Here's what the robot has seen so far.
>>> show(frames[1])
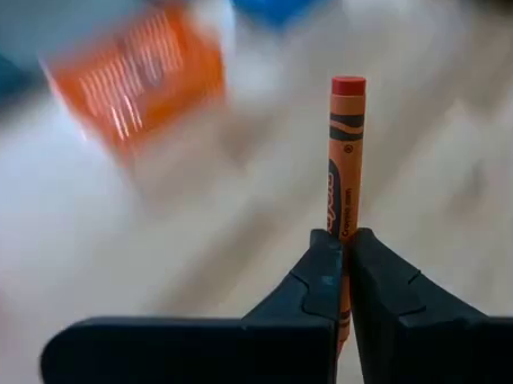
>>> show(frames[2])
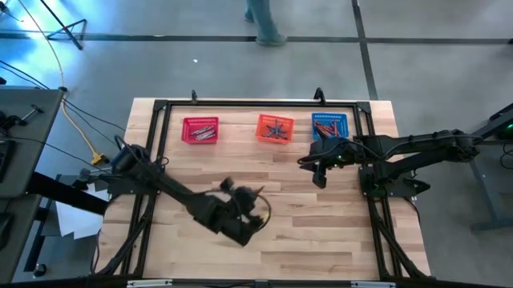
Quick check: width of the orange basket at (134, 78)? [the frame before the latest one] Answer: around 0.152 meters
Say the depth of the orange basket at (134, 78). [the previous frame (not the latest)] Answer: around 0.398 meters
